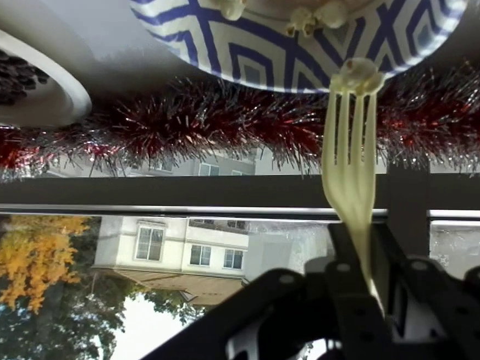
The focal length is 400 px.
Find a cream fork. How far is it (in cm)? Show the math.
Location: (347, 165)
Edges: (321, 174), (374, 176)
Apparent size = √((374 − 321)² + (176 − 174)²) = 53 px
Real size ≈ 2.3 cm
Depth = focal length × real size / apparent size = 400 × 2.3 / 53 = 17.4 cm
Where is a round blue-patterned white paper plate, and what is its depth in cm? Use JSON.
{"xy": [242, 50], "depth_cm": 23.3}
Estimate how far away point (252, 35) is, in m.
0.232
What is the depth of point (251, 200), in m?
0.537
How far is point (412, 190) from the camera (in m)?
0.474
